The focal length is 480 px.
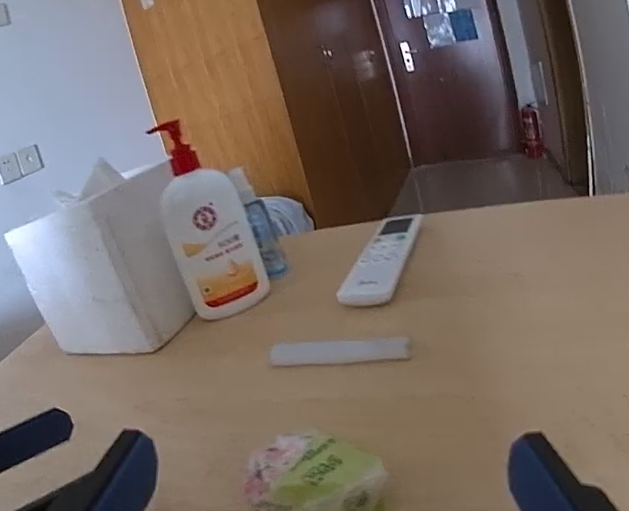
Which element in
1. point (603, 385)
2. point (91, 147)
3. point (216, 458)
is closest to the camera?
point (603, 385)

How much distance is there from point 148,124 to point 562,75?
237.3 cm

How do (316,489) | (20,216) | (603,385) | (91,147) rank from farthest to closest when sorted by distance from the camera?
(91,147) → (20,216) → (603,385) → (316,489)

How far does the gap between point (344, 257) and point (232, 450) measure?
292mm

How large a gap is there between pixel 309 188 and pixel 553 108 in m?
2.068

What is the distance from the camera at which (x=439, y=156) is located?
4.063 m

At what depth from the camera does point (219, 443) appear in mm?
287

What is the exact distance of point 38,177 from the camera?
132.0 cm

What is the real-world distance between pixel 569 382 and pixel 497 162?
12.496ft

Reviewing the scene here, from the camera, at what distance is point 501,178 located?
10.675 feet

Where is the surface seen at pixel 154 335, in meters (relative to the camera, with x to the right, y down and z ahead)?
(-0.155, 0.074, 0.433)

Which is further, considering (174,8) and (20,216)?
(174,8)

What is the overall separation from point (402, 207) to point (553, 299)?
9.401 feet

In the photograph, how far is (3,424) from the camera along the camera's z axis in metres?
0.383

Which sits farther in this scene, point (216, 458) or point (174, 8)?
point (174, 8)

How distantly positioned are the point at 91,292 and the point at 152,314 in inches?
2.64

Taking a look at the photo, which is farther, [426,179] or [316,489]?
[426,179]

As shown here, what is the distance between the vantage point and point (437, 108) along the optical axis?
12.774 feet

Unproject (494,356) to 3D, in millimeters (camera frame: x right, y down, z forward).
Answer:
(120, 66, 293)

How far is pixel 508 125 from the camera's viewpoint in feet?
12.333

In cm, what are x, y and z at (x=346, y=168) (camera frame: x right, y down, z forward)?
(15.9, -43.5, 233.6)

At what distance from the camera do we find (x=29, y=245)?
0.432 metres

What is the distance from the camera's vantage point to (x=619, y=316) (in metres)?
0.287
